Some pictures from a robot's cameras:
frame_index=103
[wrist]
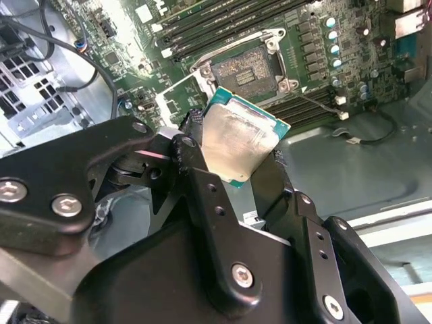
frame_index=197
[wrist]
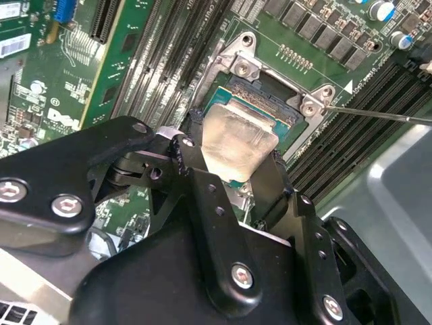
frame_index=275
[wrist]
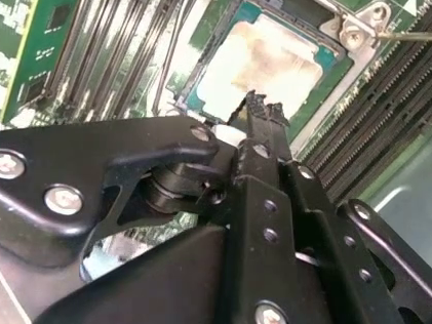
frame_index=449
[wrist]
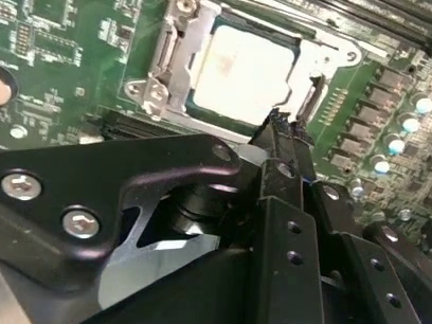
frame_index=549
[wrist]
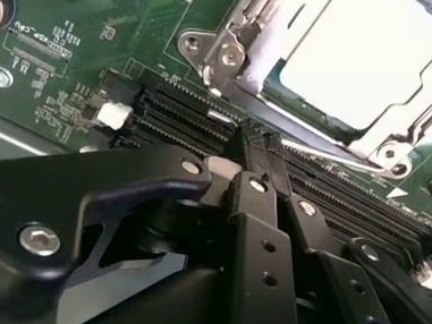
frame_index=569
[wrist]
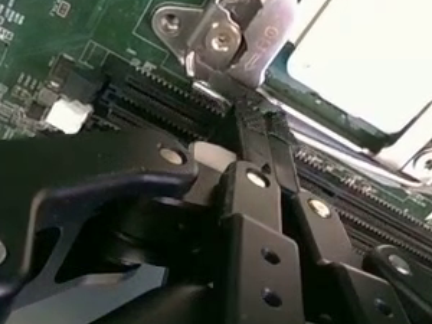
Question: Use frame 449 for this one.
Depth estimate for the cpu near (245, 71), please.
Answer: 199 mm.

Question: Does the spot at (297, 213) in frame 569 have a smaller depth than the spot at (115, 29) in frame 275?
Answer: Yes.

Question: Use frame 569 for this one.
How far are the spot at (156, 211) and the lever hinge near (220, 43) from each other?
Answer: 54 mm.

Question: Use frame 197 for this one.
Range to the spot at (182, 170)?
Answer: 97 mm.

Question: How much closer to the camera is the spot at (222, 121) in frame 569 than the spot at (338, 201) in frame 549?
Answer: 27 mm.

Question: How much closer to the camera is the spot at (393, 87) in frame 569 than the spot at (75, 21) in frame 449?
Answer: 53 mm.

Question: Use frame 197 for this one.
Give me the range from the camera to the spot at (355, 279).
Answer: 93 mm.

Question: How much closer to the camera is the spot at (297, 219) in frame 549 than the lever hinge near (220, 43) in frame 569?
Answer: 25 mm.

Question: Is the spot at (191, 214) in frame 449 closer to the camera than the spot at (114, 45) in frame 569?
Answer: Yes.

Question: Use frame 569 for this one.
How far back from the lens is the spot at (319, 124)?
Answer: 157 mm.

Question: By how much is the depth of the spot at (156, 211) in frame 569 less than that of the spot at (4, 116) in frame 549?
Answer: 64 mm.

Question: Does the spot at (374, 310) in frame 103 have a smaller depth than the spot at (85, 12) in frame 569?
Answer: Yes.

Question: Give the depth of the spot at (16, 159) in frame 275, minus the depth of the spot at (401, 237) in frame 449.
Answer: -41 mm.

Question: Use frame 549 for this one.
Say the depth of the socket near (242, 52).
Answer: 146 mm.

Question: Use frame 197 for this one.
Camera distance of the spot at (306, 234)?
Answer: 91 mm.

